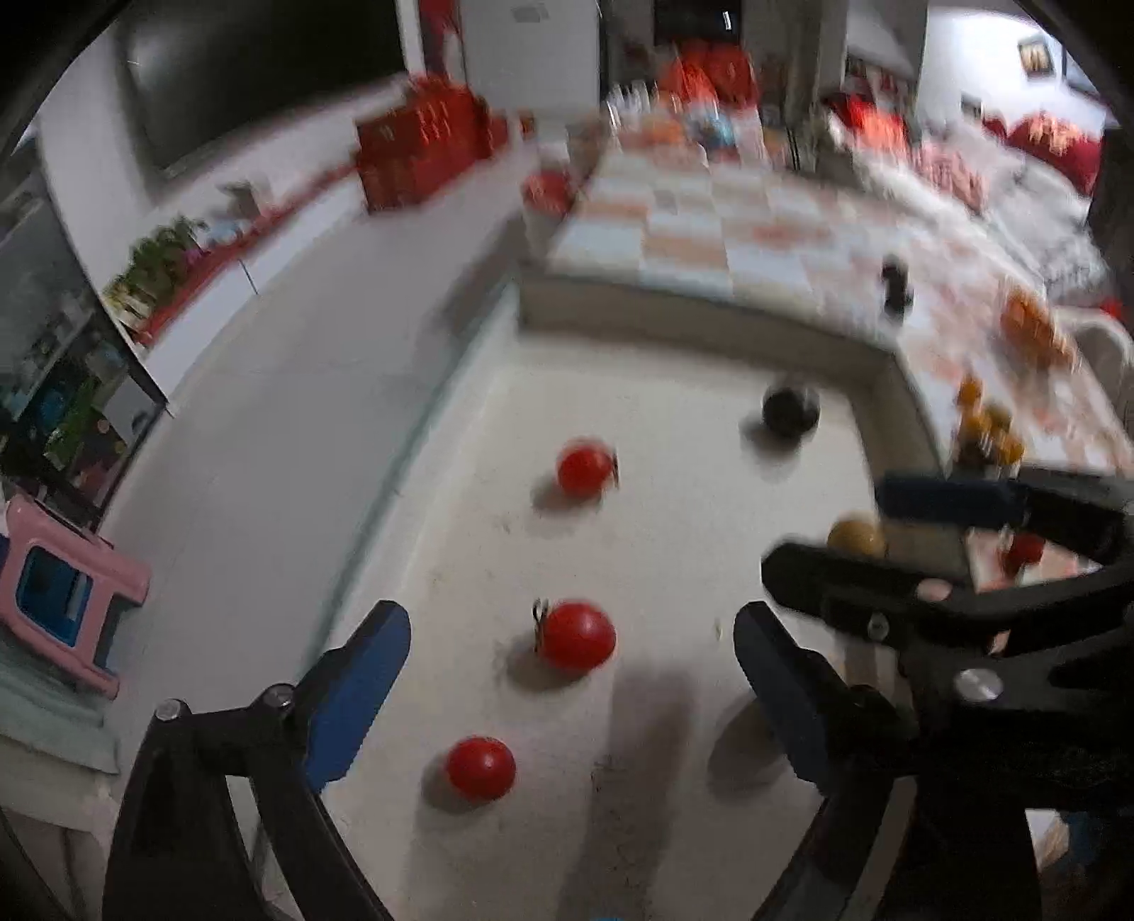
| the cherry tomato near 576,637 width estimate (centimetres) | 2.3 |
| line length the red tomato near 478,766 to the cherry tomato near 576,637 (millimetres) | 46 |
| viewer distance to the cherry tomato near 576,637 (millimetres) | 117 |
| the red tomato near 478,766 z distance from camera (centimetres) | 9.6 |
